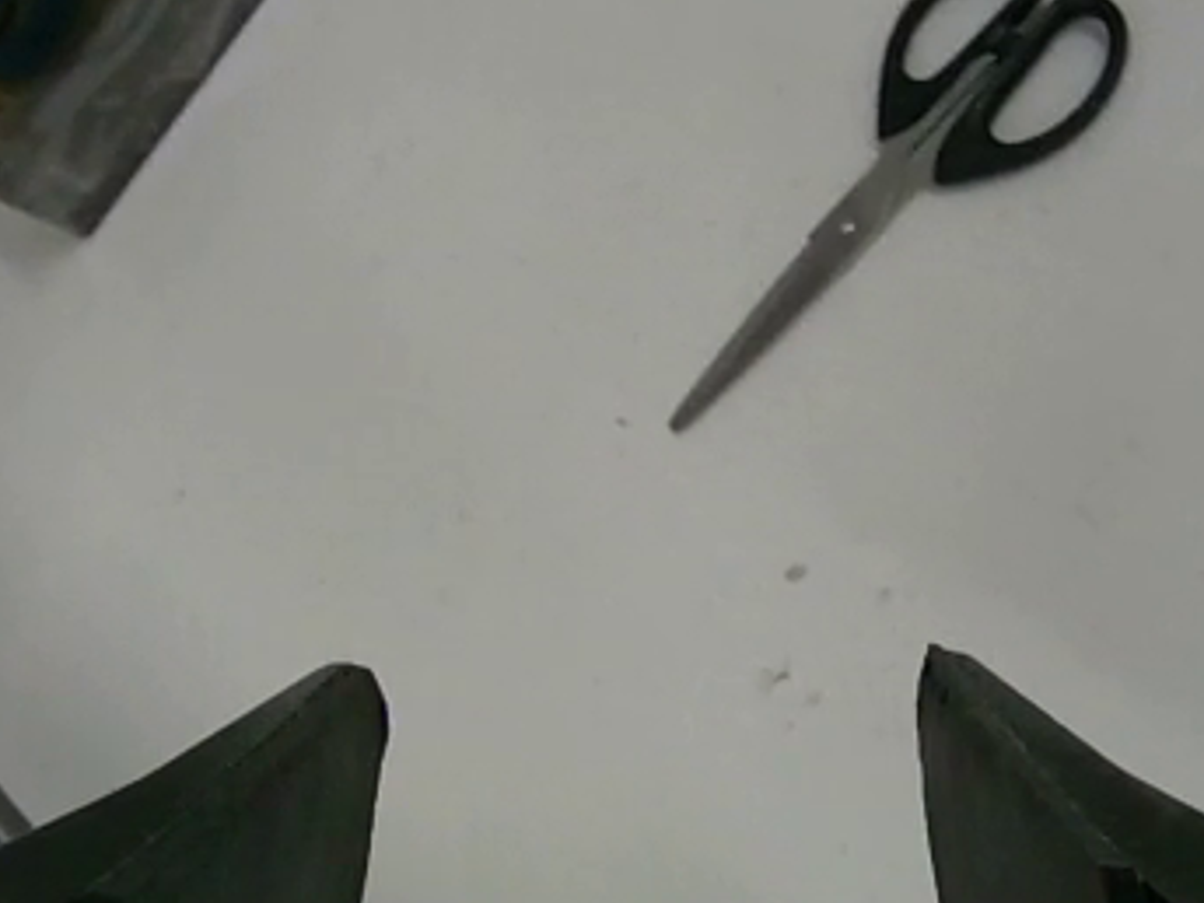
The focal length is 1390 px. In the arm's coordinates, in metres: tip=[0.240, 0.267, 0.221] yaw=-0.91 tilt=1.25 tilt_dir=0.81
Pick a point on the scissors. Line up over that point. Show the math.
Scissors: pixel (936, 117)
Spot straight below the gripper: (1031, 848)
Error right in the picture ≈ -0.005 m
Error up in the picture ≈ 0.188 m
Picture right, in the arm's axes = (cos(yaw), sin(yaw)) = (cos(-0.91), sin(-0.91)) = (0.614, -0.790)
Picture up, in the arm's axes = (-sin(yaw), cos(yaw)) = (0.790, 0.614)
Move = error right · picture right + error up · picture up = -0.005 · (0.614, -0.790) + 0.188 · (0.790, 0.614) = (0.145, 0.119) m
Goal = tip + move = (0.240, 0.267) + (0.145, 0.119) = (0.385, 0.386) m
Length of the move = √(0.145² + 0.119²) = 0.188 m
Lined up before the move (within 0.02 m)? 0.188 ≥ 0.02, so no
